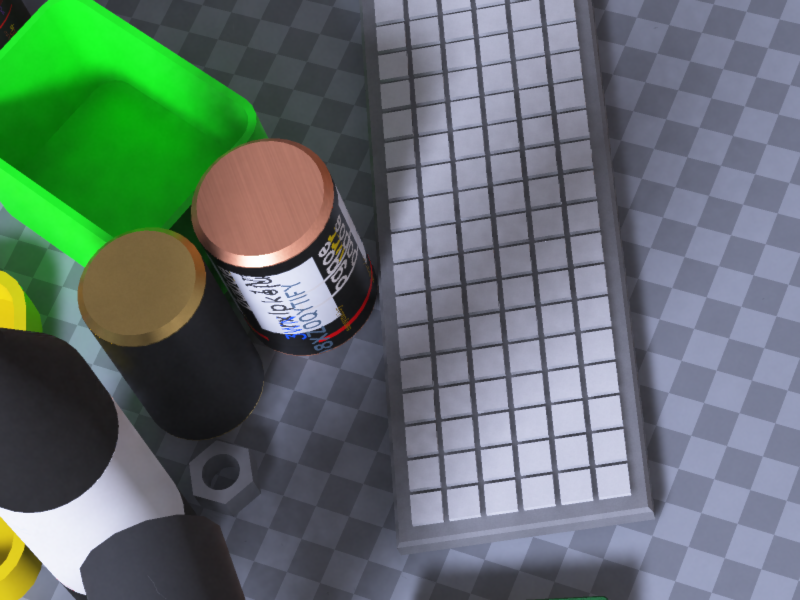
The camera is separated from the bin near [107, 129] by 1.47 m.
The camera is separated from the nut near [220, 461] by 1.36 m.
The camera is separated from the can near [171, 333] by 1.27 m.
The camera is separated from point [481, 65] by 1.43 m.
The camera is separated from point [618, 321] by 1.34 m.
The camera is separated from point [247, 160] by 1.32 m.
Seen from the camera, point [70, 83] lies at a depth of 1.47 m.
